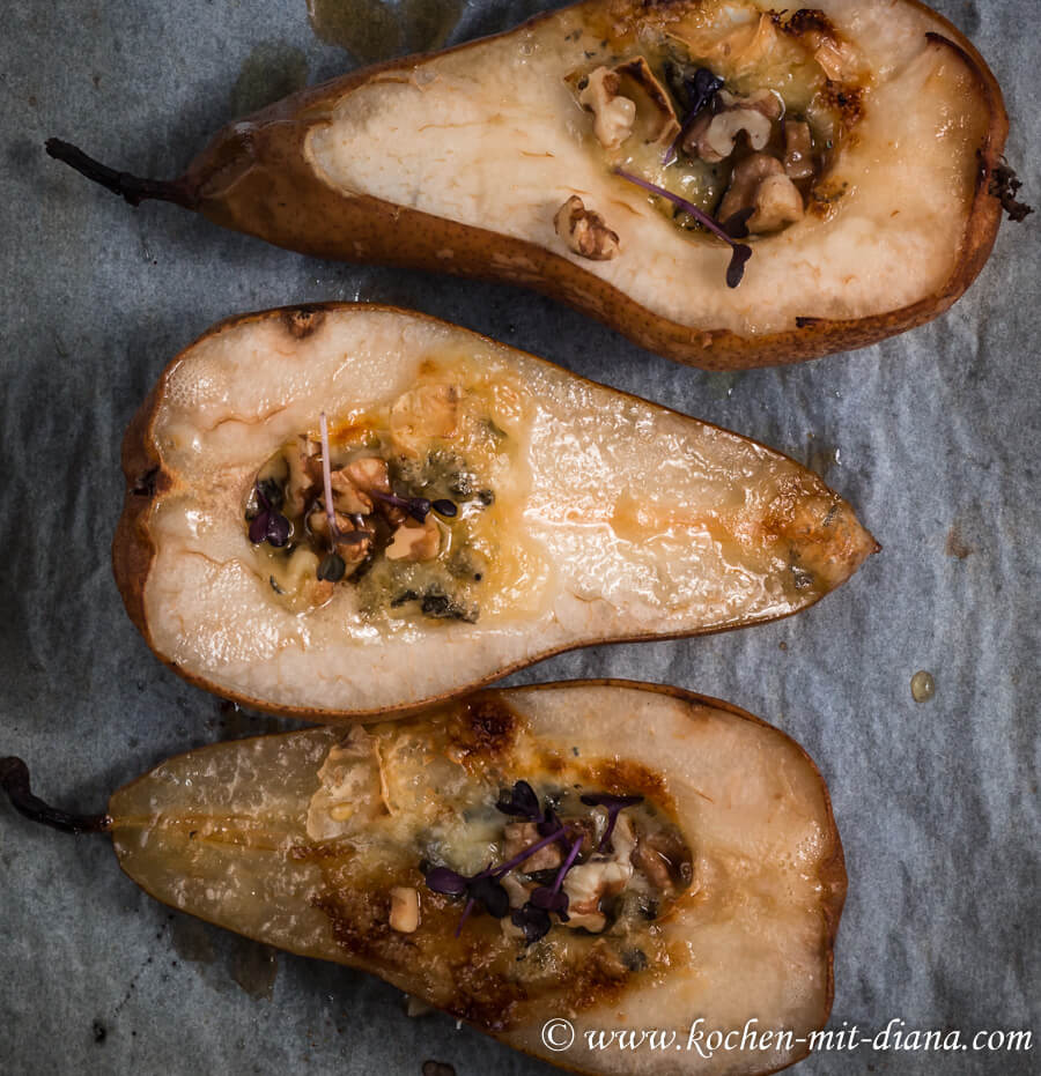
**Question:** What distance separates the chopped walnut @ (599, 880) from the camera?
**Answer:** 21.5 centimeters

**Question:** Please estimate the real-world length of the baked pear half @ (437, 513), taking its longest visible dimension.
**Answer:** 10.1 centimeters

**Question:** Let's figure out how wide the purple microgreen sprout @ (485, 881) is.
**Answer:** 0.7 centimeters

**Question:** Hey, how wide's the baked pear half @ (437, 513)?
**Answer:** 5.2 centimeters

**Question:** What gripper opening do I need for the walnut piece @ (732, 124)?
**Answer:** 0.9 centimeters

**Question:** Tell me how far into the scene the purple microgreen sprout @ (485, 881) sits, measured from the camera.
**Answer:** 21.8 centimeters

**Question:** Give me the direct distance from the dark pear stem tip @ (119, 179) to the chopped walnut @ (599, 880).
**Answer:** 11.9 centimeters

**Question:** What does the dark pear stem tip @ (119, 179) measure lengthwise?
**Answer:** 2.3 centimeters

